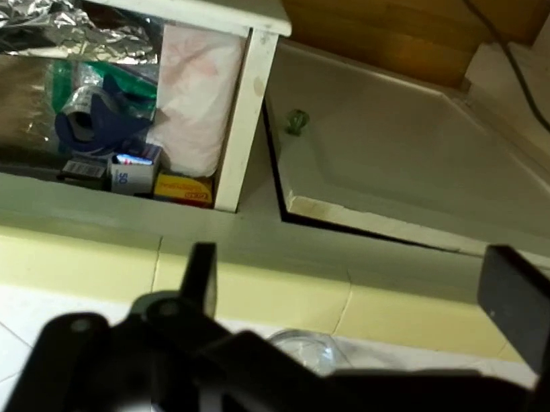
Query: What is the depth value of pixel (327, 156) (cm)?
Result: 59.1
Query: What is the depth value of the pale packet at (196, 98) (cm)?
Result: 46.2
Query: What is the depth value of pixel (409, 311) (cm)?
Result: 40.7
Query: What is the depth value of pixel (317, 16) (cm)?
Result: 113.6
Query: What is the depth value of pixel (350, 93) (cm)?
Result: 90.0
